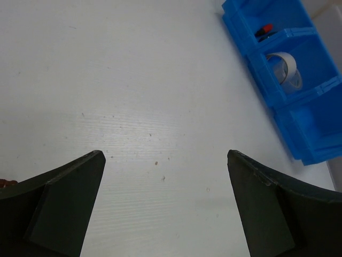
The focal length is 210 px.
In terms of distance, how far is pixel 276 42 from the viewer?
48.9cm

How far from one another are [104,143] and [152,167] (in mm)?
79

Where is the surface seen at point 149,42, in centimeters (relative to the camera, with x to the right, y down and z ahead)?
(-4.4, -16.9, 39.8)

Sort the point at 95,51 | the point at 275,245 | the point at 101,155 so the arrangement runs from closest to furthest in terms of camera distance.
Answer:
the point at 275,245 → the point at 101,155 → the point at 95,51

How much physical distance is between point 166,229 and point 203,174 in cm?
11.3

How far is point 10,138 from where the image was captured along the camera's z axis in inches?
9.50

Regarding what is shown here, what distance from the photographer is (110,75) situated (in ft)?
1.093

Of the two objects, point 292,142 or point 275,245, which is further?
point 292,142

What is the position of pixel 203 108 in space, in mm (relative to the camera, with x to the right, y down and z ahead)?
(63, -46, 419)

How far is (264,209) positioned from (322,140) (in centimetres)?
63.9

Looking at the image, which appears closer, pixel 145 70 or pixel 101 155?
pixel 101 155

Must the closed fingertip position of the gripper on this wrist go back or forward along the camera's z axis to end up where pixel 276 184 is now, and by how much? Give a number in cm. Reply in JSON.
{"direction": "back", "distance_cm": 6.7}

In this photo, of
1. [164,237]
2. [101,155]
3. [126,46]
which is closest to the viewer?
[101,155]

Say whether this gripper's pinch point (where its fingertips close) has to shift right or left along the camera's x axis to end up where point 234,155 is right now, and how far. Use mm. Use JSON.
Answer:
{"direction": "right", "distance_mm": 46}

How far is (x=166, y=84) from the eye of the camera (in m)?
0.389

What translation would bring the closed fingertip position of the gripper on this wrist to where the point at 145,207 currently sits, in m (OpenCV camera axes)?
(-0.033, 0.092, 0.149)

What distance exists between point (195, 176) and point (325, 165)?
19.00 inches

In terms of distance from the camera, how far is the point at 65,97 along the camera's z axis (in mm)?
287

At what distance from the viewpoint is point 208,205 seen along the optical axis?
0.354m

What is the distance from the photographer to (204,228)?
33.6cm

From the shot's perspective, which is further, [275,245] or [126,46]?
[126,46]

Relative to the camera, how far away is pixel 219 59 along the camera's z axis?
49.6cm

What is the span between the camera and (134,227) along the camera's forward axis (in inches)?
11.11

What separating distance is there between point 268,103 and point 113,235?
468 mm

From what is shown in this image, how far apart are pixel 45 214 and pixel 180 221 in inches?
10.47

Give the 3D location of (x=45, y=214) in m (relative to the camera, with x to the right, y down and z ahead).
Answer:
(-0.051, 0.034, 0.084)

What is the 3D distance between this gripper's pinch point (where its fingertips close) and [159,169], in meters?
0.184
